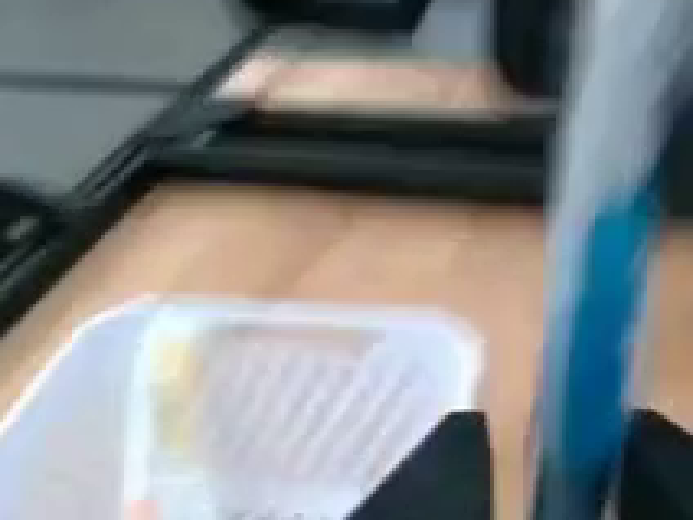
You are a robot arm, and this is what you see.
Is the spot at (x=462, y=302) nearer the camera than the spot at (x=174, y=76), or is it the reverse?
The spot at (x=462, y=302).
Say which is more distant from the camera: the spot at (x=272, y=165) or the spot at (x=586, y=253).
The spot at (x=272, y=165).
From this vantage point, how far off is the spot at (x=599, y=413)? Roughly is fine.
Around 96 mm.
